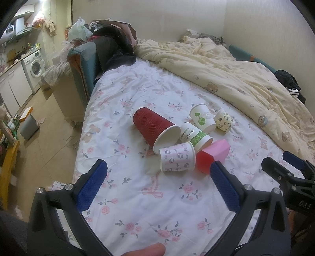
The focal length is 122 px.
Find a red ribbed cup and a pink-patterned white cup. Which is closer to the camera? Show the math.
Red ribbed cup: at (153, 126), depth ≈ 27.8 cm
Pink-patterned white cup: at (177, 156), depth ≈ 24.1 cm
Comparison: 24.1 < 27.8
Closer to the camera: pink-patterned white cup
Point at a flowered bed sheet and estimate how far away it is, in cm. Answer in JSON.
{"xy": [138, 197], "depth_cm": 22.4}
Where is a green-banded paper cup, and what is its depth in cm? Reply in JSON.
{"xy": [194, 135], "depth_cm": 28.9}
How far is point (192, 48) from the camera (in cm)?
101.3
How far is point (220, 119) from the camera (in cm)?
35.9
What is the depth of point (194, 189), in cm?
25.0
